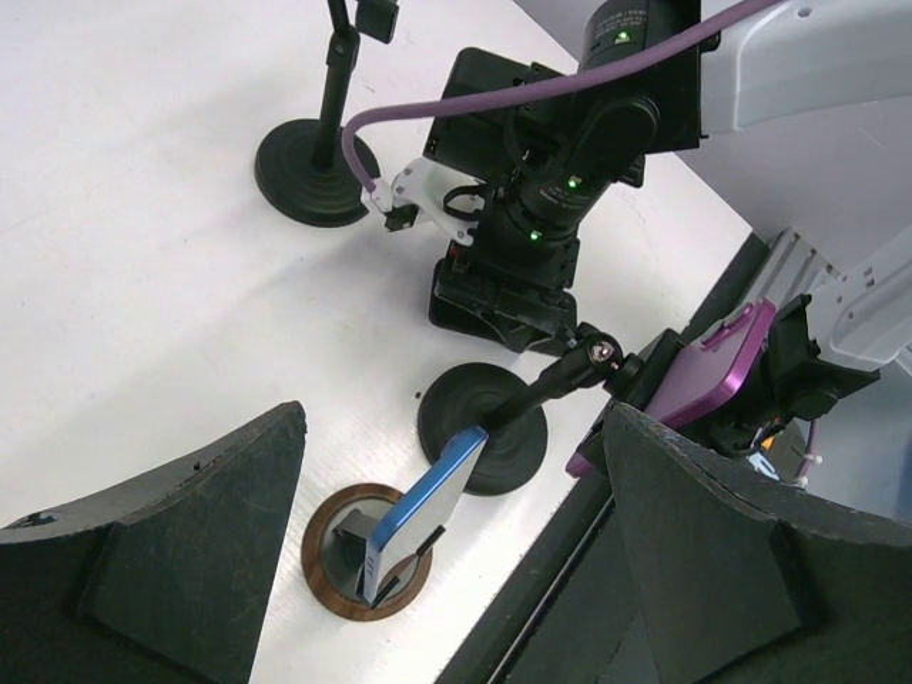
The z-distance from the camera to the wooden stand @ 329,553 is 38.2 cm.
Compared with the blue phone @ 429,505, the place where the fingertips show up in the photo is higher.
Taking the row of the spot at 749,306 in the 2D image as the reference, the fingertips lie below it.
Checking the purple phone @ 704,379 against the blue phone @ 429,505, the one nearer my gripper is the blue phone.
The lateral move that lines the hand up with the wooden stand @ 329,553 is 8.7 cm to the left.
